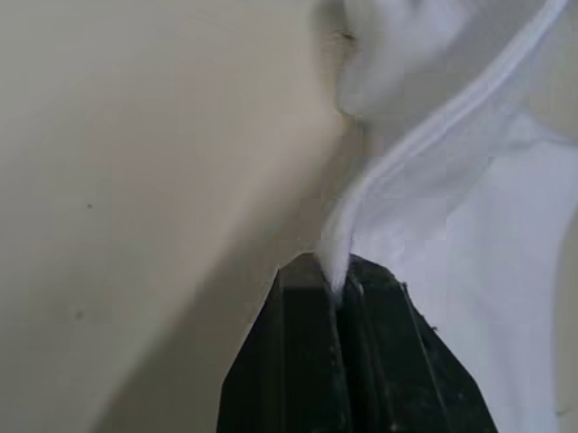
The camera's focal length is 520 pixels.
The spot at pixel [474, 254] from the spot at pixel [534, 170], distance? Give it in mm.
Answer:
52 millimeters.
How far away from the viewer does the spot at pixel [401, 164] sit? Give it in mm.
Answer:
88 millimeters.
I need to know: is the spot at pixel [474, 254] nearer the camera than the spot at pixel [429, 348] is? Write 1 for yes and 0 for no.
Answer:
0
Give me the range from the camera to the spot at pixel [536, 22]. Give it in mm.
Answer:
103 millimeters.
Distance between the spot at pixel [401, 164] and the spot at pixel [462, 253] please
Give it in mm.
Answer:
66 millimeters.
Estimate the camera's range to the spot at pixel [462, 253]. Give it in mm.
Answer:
144 millimeters.
